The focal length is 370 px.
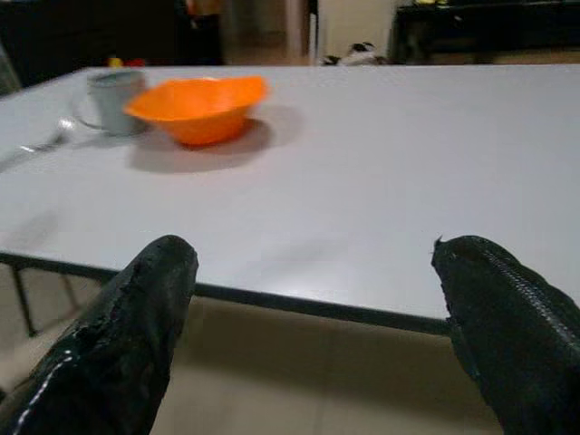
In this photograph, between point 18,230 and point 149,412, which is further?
point 18,230

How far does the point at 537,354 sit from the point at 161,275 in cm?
7.5

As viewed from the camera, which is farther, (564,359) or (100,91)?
(100,91)

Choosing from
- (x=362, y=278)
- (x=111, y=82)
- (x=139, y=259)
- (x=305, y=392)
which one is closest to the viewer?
(x=139, y=259)

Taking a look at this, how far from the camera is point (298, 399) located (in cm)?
86.7

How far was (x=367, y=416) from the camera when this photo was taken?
828mm

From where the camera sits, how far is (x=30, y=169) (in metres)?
0.455

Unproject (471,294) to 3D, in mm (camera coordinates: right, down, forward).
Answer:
(41, 18, 83)

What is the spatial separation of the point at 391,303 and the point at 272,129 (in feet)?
1.091

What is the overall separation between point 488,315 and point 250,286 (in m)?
0.201

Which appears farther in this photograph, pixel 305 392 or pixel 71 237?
pixel 305 392

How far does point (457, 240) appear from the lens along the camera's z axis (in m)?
0.093

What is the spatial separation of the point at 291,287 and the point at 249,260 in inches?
1.77

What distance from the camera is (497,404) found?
7.5 centimetres

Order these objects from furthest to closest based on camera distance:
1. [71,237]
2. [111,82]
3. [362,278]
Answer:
[111,82], [71,237], [362,278]

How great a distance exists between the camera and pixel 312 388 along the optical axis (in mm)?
886

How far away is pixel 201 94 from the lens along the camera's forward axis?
0.541m

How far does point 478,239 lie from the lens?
8.8 centimetres

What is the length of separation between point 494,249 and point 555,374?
1.14 inches

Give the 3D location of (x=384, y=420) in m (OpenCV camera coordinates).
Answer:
(0.210, 0.461, 0.819)

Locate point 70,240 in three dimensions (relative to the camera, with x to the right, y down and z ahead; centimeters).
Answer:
(-19.7, 2.3, 32.5)

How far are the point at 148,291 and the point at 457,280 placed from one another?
7.1cm

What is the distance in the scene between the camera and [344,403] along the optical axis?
0.853m
